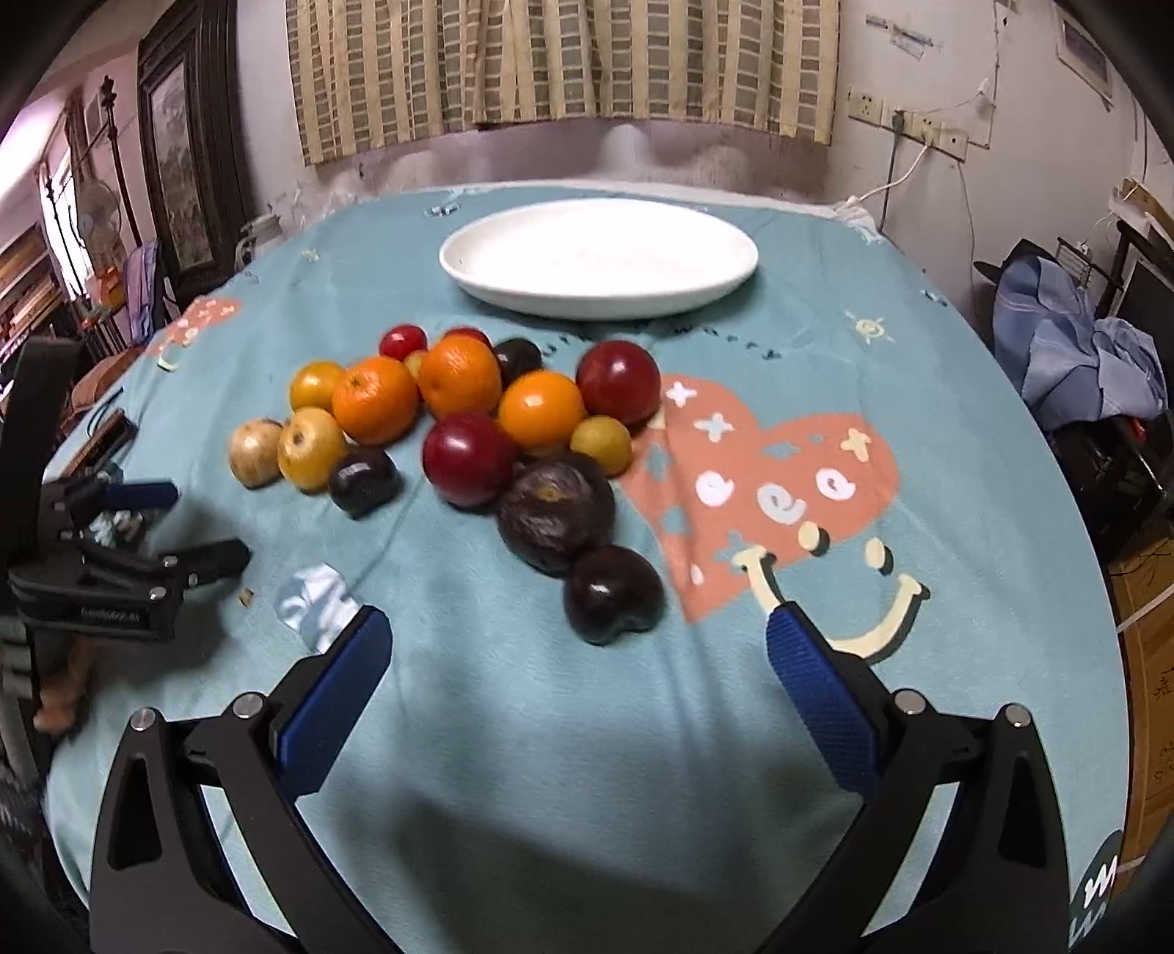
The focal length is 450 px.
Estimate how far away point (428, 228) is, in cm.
46.6
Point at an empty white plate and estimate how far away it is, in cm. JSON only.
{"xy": [599, 257], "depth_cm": 36.4}
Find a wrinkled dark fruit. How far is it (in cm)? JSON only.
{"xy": [556, 511], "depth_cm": 16.0}
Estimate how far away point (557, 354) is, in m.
0.260
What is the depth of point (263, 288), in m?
0.403
